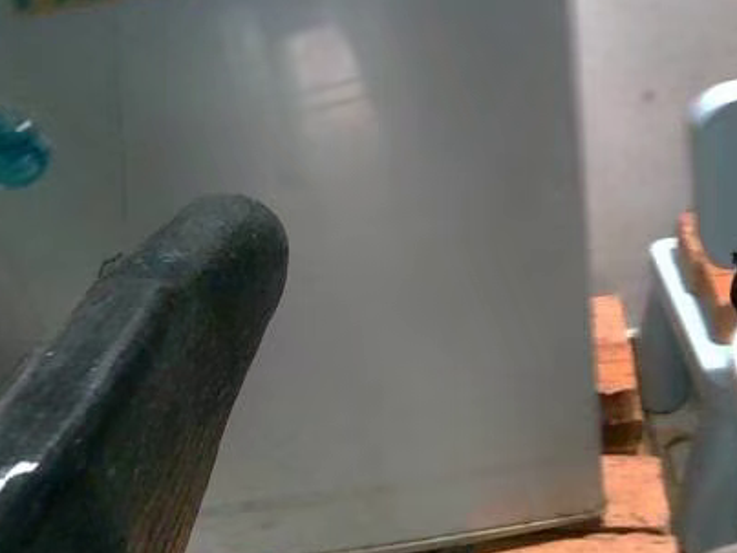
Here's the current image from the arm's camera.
[INFO] the point at x=266, y=293 range from camera (metres): 0.10
[INFO] depth of the point at x=591, y=456 (metres): 0.66
[INFO] camera-to-point at x=533, y=273 distance (metres): 0.54
[INFO] the point at x=648, y=336 depth value (metres): 1.00
[INFO] depth of the point at x=512, y=288 (metres): 0.55
[INFO] 3D distance between the point at x=522, y=345 and the point at x=584, y=489 (metres): 0.19
